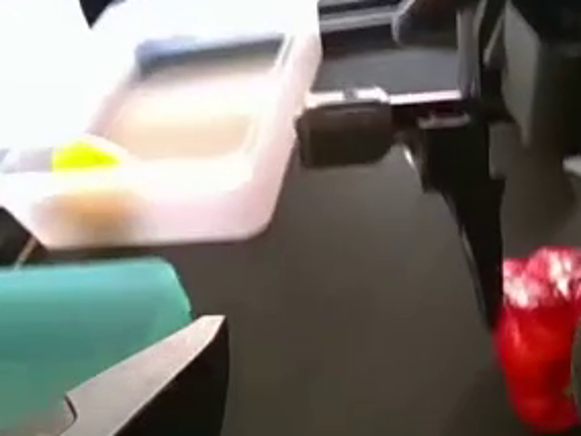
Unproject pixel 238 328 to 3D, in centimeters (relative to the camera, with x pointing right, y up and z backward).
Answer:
(-2.7, -6.0, -36.1)

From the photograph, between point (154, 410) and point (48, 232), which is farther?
point (48, 232)

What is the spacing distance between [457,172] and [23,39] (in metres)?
3.28

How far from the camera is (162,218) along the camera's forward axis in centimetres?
41.8

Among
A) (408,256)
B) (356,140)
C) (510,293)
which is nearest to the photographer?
(356,140)

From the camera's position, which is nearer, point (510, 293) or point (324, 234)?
point (510, 293)

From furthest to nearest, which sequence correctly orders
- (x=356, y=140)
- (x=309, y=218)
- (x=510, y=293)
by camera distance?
(x=309, y=218) > (x=510, y=293) > (x=356, y=140)

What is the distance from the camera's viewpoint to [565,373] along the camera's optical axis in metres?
0.24

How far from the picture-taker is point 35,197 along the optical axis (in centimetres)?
43.0

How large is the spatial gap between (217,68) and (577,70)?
1.476 feet

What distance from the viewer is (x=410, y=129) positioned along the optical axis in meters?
0.23

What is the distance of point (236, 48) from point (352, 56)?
108 mm

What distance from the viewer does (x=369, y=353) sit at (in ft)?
1.07

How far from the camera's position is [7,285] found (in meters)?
0.35

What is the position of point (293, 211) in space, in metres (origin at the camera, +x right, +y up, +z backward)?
(0.003, 0.004, -0.423)

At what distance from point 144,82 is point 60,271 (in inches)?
11.86

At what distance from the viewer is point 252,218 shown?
0.41 metres

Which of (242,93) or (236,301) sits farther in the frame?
(242,93)

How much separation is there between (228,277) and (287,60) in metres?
0.16

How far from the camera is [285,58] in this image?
455 mm

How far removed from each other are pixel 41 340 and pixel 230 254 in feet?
0.37

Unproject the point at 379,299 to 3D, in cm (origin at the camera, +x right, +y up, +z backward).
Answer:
(4.8, -4.3, -34.8)

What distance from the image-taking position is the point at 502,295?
26.3cm
